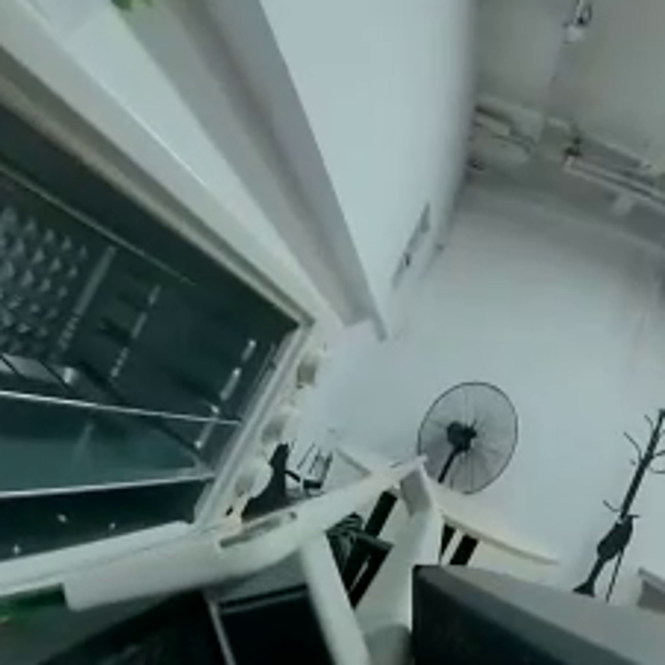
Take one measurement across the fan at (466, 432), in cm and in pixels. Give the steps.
Physical size ≈ 60.9 cm
Opposite edges: (436, 402), (501, 467)
Size in the image = √((501 − 436)² + (467 − 402)²) = 92 px
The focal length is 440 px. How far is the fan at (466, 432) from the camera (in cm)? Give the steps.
Depth = focal length × physical size ÷ size in the image = 440 × 60.9 ÷ 92 = 291.3 cm
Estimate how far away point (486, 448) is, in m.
2.795
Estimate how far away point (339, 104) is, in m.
1.075
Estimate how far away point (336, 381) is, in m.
2.796
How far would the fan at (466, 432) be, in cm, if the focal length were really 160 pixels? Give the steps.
Depth = focal length × physical size ÷ size in the image = 160 × 60.9 ÷ 92 = 105.9 cm
